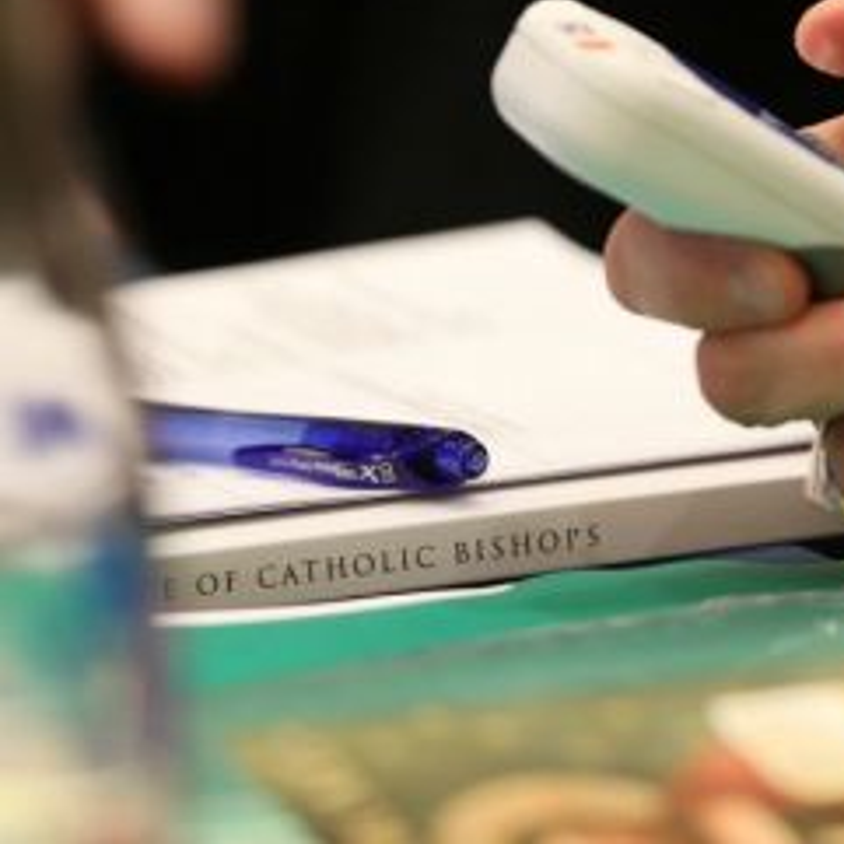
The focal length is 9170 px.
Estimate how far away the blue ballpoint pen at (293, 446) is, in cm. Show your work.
Edge pixels: (147, 438), (487, 466)
Actual span parallel to the image plane ≈ 6.2 cm
Span in pixels = sqrt((487 - 147)^2 + (466 - 438)^2) = 341 px
Distance from the camera = focal length * actual span / span in pixels = 9170 * 6.2 / 341 = 166.7 cm
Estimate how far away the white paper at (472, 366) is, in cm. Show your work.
Edge pixels: (155, 515), (807, 431)
Actual span parallel to the image plane ≈ 12.5 cm
Span in pixels = sqrt((807 - 155)^2 + (515 - 431)^2) = 657 px
Distance from the camera = focal length * actual span / span in pixels = 9170 * 12.5 / 657 = 174.5 cm
